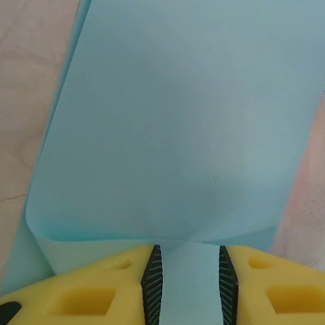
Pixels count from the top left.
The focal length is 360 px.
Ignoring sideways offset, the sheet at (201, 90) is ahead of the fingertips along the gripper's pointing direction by 20 mm.
